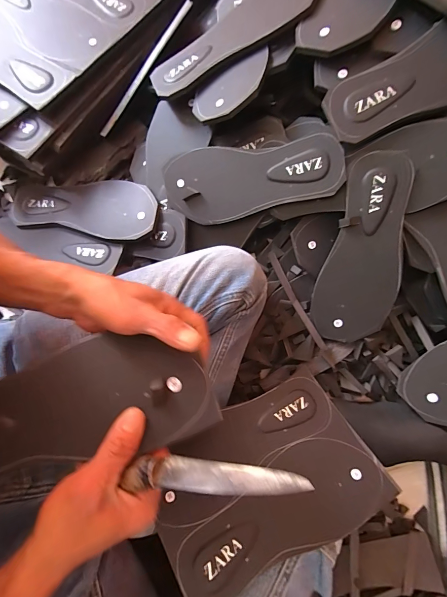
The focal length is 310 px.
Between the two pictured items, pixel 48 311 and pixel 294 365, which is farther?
pixel 294 365

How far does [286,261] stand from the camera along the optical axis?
468mm

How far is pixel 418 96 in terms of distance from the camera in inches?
13.97

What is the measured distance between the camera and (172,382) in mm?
258

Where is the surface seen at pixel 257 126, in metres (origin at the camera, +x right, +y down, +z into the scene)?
(0.049, -0.248, 0.444)

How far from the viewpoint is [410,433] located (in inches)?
15.35

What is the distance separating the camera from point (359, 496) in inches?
13.75

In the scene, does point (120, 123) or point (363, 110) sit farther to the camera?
point (120, 123)

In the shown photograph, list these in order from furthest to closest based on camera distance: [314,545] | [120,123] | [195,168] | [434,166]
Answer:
[120,123] → [195,168] → [434,166] → [314,545]

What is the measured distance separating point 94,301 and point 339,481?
1.112 feet

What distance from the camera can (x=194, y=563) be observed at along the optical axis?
0.329m

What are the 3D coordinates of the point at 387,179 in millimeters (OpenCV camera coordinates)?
(202, -145, 378)

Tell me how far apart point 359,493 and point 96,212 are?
523mm

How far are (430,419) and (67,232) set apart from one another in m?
0.580

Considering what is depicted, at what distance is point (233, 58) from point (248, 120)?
7.7 cm

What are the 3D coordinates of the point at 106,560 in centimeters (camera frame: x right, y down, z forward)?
(-12.4, 27.7, 32.6)

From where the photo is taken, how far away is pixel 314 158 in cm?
39.6

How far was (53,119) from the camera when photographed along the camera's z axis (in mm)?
454

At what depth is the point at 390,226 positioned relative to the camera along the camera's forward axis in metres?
0.385

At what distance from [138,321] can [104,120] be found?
0.392 metres

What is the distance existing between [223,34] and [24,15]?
33.0cm

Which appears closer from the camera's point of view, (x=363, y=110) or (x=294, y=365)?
(x=363, y=110)

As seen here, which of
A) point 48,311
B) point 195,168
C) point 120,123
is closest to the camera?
point 48,311
